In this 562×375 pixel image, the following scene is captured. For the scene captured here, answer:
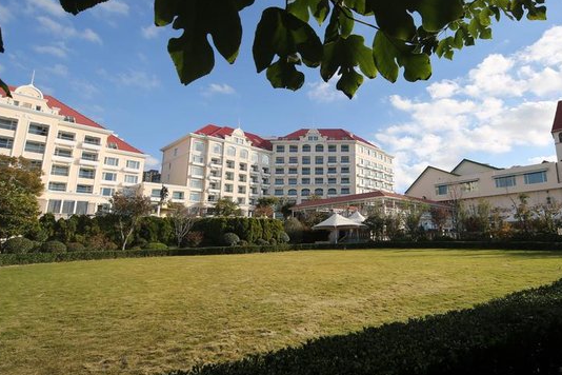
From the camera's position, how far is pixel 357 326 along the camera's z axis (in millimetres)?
5998

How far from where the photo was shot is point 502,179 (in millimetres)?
38012

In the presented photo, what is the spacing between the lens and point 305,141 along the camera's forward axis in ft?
257

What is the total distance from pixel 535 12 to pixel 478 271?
11189 mm

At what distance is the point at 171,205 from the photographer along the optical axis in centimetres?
3871

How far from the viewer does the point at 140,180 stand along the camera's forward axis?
5379 centimetres

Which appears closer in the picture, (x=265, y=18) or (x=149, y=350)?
(x=265, y=18)

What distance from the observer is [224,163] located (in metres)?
67.3

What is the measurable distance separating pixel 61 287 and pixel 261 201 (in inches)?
1729

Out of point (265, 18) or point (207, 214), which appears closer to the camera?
point (265, 18)

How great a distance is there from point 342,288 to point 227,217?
24178mm

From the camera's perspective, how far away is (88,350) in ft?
18.7

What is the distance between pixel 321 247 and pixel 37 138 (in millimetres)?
35641

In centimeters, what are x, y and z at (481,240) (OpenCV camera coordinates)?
(1388, 366, 2433)

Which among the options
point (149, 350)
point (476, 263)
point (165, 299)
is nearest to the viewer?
point (149, 350)

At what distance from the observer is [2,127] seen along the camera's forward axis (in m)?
43.2

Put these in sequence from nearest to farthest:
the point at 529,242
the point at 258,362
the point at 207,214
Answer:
the point at 258,362 < the point at 529,242 < the point at 207,214

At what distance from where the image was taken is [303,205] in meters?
42.2

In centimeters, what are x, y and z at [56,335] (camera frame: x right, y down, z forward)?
(-351, 231, 651)

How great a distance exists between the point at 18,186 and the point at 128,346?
26.4m

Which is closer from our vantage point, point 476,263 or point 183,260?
point 476,263

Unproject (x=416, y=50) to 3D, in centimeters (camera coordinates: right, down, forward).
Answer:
(41, -42, 105)

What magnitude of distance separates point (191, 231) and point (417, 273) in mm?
23548
